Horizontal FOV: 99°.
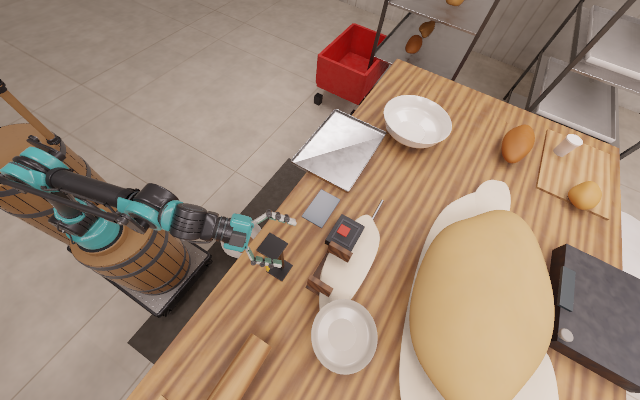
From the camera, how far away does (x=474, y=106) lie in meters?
1.786

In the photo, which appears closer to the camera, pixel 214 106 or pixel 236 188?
pixel 236 188

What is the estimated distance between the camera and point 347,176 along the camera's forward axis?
4.602ft

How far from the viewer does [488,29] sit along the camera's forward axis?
11.742 ft

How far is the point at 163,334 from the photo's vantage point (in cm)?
175.4

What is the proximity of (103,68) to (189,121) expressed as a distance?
130.0cm

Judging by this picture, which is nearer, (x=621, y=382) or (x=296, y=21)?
(x=621, y=382)

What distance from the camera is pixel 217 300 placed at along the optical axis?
105.1 centimetres

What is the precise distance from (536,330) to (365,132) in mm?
1150

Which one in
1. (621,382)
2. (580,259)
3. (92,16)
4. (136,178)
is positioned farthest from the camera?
(92,16)

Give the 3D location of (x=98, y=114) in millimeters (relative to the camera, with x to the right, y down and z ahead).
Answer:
(-2143, -827, 2663)

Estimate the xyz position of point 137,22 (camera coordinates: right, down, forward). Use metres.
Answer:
(-2.329, -2.265, 3.511)

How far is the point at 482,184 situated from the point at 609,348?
2.557 feet

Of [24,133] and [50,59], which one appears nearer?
[24,133]

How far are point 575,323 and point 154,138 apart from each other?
122.81 inches

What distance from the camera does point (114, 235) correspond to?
124.4 centimetres

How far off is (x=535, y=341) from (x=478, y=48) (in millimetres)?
4114

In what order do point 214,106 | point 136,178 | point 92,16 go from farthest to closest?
point 92,16 → point 214,106 → point 136,178

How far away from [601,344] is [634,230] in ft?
6.417

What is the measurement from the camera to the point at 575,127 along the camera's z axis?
2.240m

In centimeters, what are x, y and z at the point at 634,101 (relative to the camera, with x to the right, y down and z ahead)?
(383.7, -120.2, 335.7)

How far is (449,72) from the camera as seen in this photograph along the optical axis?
99.90 inches

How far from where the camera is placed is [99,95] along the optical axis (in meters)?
2.794
